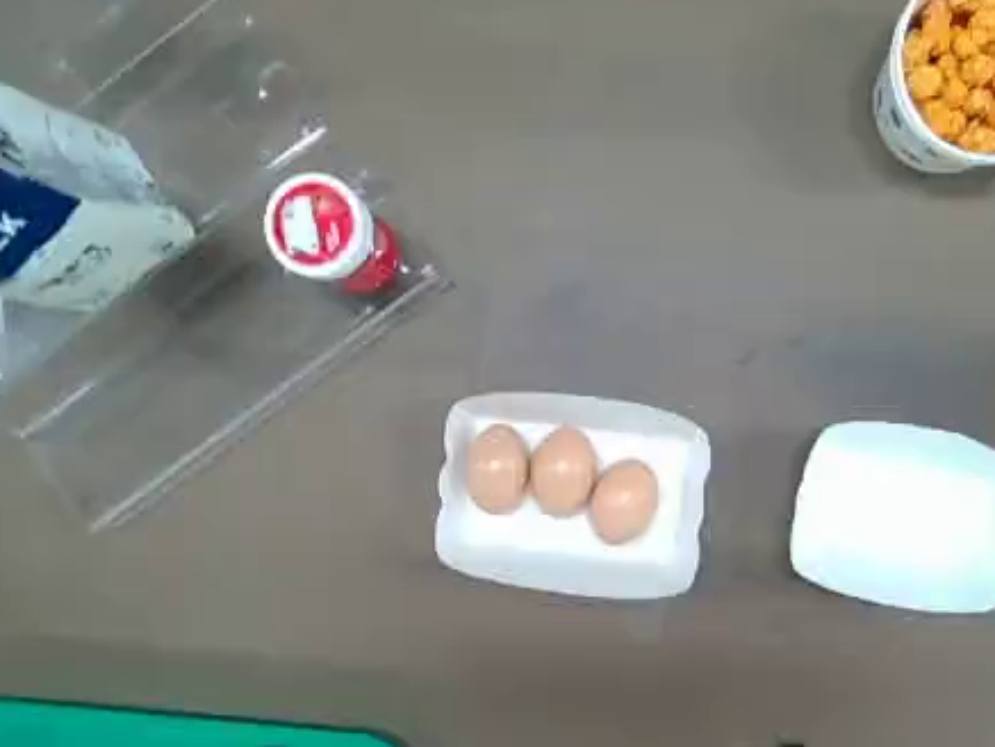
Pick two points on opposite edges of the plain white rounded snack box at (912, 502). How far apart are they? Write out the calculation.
Actual span ≈ 12.2 cm
Edge pixels: (891, 607), (928, 426)
Apparent span = √((928 - 891)² + (607 - 426)²) = 185 px
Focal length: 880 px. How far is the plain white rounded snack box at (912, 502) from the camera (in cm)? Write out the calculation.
Depth = focal length × actual span / apparent span = 880 × 12.2 / 185 = 58.0 cm
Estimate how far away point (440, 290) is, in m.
0.588
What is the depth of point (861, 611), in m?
0.606
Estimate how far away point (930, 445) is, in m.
0.577
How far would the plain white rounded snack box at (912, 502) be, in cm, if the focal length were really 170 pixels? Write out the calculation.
Depth = focal length × actual span / apparent span = 170 × 12.2 / 185 = 11.2 cm
